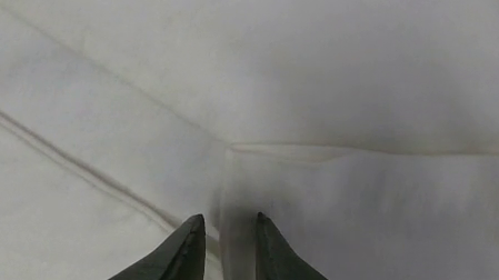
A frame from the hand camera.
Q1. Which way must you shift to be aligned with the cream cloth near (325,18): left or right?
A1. The answer is right.

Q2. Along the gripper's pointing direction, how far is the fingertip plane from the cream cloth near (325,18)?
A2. 1.2 in or so.

